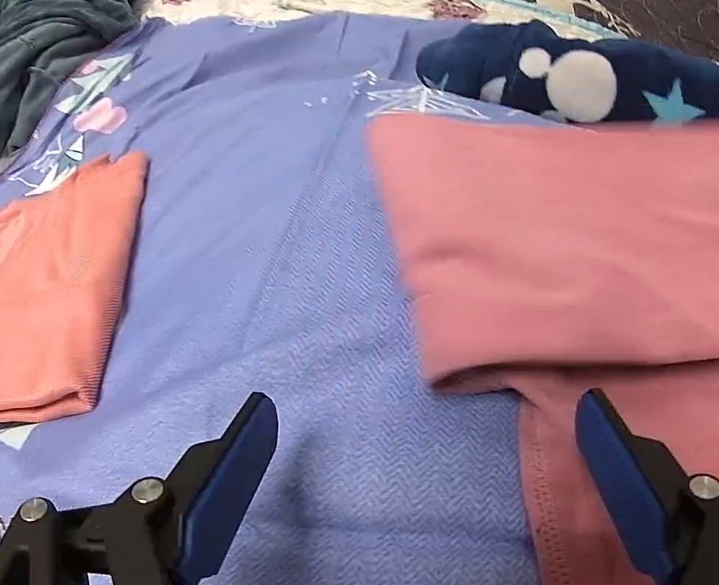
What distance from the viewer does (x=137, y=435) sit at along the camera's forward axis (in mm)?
149

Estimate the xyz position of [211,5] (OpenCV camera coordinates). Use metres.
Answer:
(-0.284, -0.498, 0.660)

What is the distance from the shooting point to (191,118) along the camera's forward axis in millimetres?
415

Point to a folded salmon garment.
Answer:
(38, 285)

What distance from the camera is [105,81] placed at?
0.513 metres

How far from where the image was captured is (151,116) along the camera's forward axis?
1.470ft

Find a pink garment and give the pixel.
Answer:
(656, 226)

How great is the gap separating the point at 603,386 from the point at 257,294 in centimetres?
14.0

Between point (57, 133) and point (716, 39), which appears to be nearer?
point (57, 133)

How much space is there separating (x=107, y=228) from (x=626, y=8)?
1.008 m

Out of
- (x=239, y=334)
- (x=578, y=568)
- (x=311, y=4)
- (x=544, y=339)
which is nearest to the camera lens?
(x=578, y=568)

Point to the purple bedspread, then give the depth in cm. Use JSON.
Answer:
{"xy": [288, 241], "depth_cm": 21.3}

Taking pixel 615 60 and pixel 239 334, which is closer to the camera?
pixel 239 334

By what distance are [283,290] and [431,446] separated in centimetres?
9.1

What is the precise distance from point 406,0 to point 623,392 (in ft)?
2.294

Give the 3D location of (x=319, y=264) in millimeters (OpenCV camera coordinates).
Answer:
(-17, -12, 194)

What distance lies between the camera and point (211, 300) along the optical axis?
208 mm

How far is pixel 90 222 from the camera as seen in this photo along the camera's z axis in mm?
310

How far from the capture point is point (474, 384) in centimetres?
13.9

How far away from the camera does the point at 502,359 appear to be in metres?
0.133
